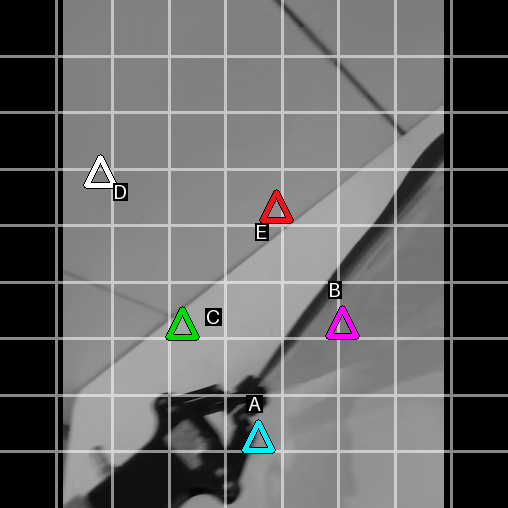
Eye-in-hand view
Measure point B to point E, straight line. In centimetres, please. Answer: 16.3 centimeters
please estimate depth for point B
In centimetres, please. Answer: 43.9 centimeters
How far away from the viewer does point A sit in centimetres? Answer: 45.6 centimeters
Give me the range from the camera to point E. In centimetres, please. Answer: 54.1 centimeters
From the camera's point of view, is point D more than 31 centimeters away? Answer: Yes
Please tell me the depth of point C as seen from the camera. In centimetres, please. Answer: 63.6 centimeters
